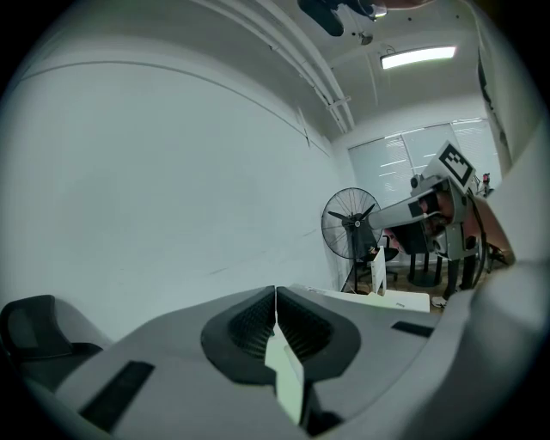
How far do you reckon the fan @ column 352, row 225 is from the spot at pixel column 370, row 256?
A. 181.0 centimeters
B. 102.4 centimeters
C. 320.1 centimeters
B
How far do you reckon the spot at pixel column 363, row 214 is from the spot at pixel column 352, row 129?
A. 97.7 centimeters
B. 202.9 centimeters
B
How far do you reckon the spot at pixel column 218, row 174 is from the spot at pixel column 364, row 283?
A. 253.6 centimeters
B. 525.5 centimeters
A
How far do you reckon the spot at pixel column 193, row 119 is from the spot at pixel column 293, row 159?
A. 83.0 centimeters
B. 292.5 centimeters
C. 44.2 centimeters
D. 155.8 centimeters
A
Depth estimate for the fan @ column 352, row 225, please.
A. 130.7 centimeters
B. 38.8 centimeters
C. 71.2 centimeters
A
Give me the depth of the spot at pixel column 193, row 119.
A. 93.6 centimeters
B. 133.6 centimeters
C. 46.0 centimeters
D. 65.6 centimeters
C
